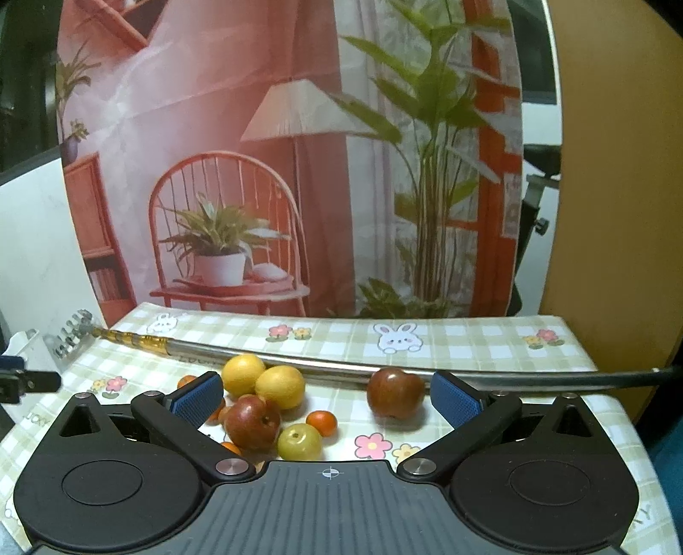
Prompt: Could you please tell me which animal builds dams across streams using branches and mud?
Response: The beaver

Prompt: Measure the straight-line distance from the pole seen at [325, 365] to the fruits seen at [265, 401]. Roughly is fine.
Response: 11 cm

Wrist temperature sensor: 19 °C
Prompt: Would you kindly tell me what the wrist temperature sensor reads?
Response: 19 °C

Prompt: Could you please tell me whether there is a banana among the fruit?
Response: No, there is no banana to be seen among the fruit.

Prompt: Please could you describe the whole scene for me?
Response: A dark gripper reaches towards a table where round yellow, red, green and orange fruits are gathered, with one reddish-brown fruit set apart. A long metallic pole lies across the table behind them. At the back hangs a printed sheet showing a pink room with a chair, a lamp and leafy plants.

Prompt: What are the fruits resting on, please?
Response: They are resting on a table covered with a pale green and white checked cloth decorated with flowers and rabbits.

